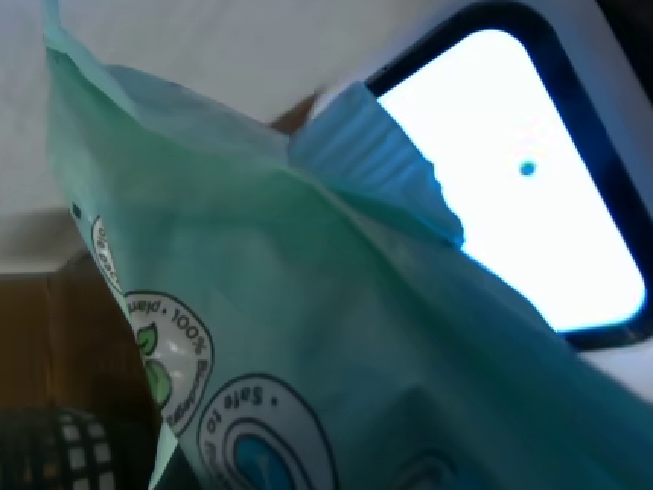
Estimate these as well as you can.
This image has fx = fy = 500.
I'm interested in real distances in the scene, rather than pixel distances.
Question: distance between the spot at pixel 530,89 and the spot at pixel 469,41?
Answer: ~3.4 cm

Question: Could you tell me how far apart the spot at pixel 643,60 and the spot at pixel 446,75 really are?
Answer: ~6.9 cm

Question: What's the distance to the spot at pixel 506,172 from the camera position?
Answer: ~20.0 cm

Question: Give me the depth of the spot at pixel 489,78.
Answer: ~20.3 cm

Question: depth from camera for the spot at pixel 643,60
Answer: ~17.1 cm

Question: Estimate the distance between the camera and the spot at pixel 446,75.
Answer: ~21.6 cm

